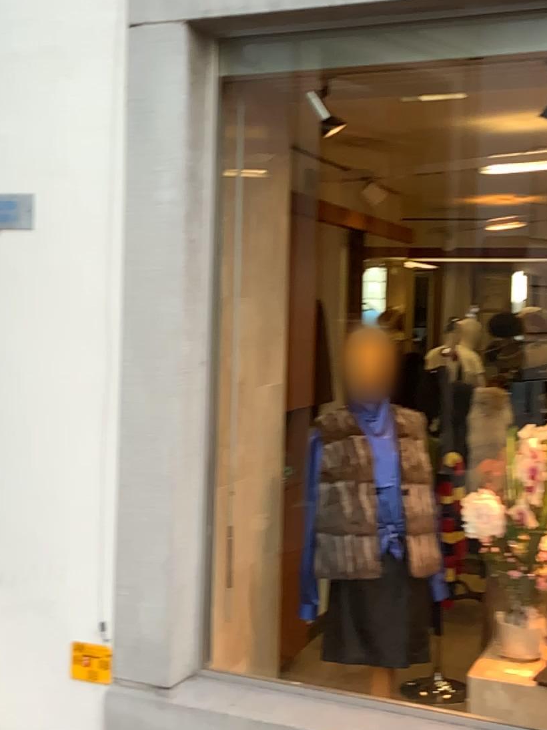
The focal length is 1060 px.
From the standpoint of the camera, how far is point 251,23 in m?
2.98

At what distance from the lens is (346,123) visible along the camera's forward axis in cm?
448

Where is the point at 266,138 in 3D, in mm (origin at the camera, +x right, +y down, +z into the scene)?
(-24, -771, 3603)

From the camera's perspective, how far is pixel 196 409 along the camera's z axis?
3241mm

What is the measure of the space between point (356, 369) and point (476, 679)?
1.05 m

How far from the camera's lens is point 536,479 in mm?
3377

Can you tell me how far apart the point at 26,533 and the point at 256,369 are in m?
0.88

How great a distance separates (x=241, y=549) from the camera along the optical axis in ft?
11.3

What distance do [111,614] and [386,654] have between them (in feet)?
3.05

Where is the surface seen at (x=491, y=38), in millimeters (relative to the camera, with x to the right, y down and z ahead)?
(594, -889, 2840)

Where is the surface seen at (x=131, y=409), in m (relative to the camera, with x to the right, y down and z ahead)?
(-0.41, 0.13, 3.09)

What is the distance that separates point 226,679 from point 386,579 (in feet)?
2.07

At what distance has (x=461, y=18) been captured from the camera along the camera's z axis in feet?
9.13

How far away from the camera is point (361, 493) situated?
11.4 feet

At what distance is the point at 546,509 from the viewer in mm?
3356

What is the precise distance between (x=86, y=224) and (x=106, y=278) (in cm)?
18

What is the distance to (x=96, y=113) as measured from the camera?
313cm
